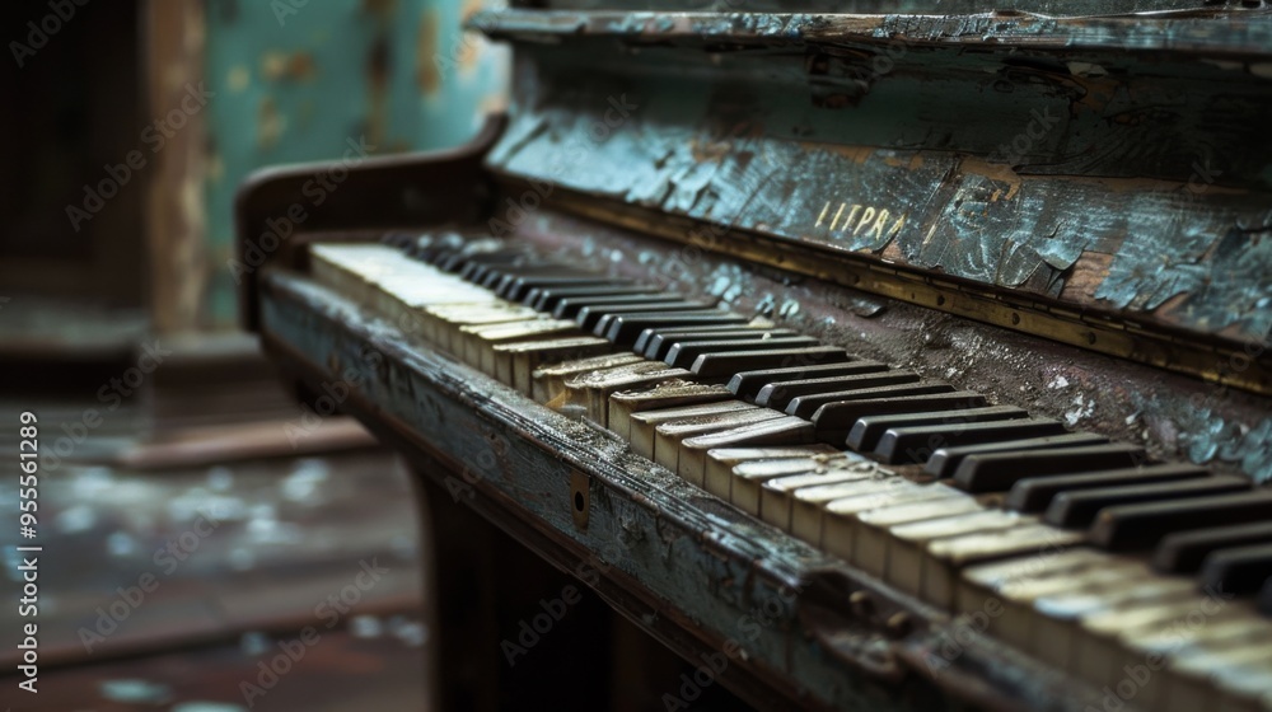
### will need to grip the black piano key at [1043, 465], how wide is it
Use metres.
0.009m

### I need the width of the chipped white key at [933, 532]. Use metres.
0.022m

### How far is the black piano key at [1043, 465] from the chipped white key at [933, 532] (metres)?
0.064m

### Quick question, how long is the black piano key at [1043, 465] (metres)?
0.083m

